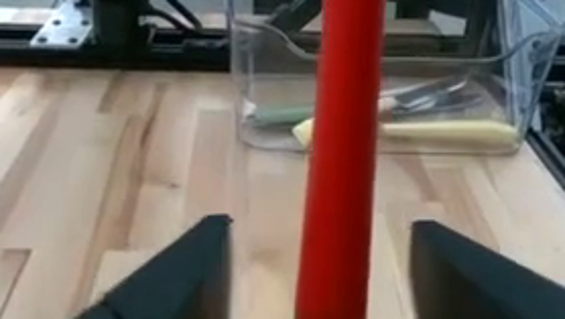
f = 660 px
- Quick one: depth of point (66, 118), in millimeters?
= 569
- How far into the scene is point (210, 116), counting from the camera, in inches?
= 23.0
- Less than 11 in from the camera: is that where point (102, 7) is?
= no
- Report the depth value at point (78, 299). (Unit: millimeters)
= 380
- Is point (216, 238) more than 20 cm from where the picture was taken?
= no
